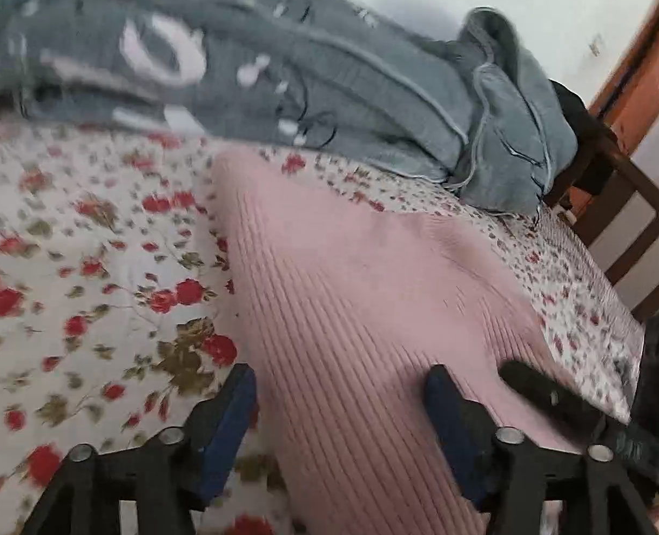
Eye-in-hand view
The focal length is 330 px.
estimated depth of the point at <315, 456> ... 10.7 centimetres
measured depth of the point at <164, 445> ... 6.8 centimetres
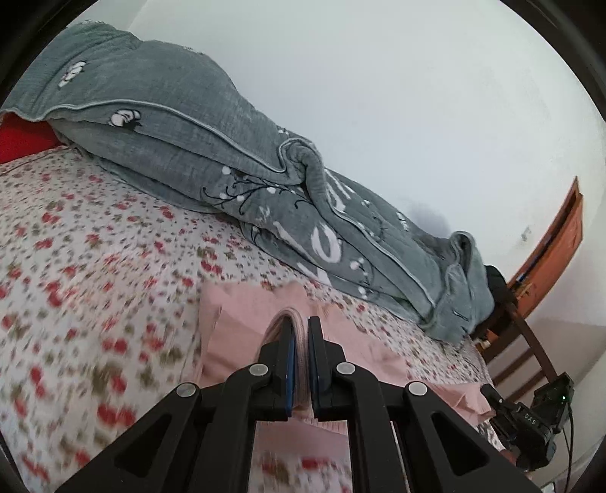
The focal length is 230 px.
estimated depth of the point at <101, 245> ... 25.2 centimetres
measured depth of the point at <259, 214> ... 46.4 centimetres
